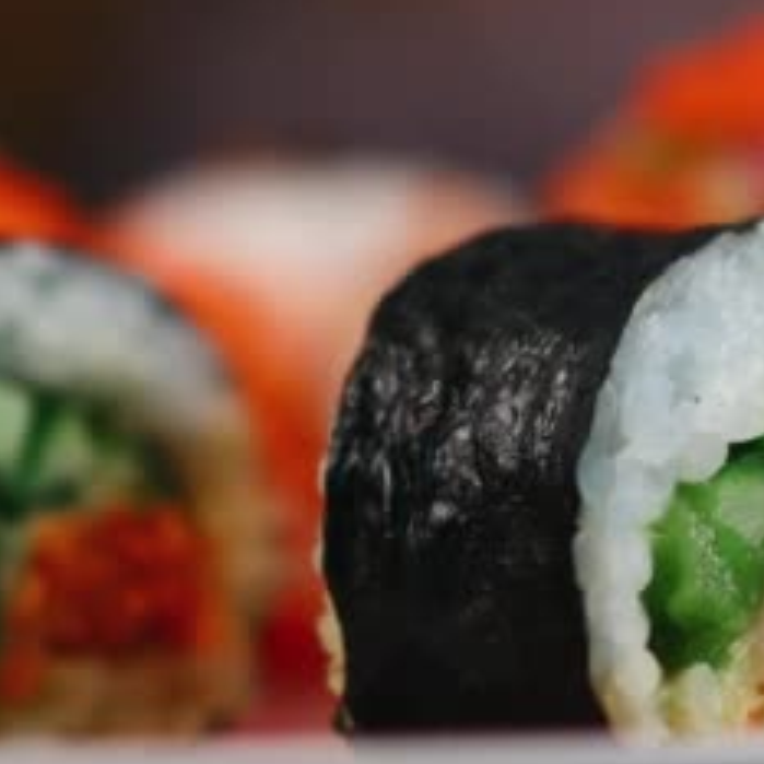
The black seaweed wrap at (477, 480) lies at roughly 17.9 cm from the camera.
Along the camera's viewing axis, the sushi filling at (24, 565) is 20.5 cm out.
Between the spot at (480, 421) and the spot at (165, 582), the one closer to the camera is the spot at (480, 421).
Between the spot at (496, 552) and the spot at (4, 388), the nearer to the camera turns out to be the spot at (496, 552).
The 3D distance between the sushi filling at (24, 565) and the black seaweed wrap at (477, 480) comes to 4.0 cm.
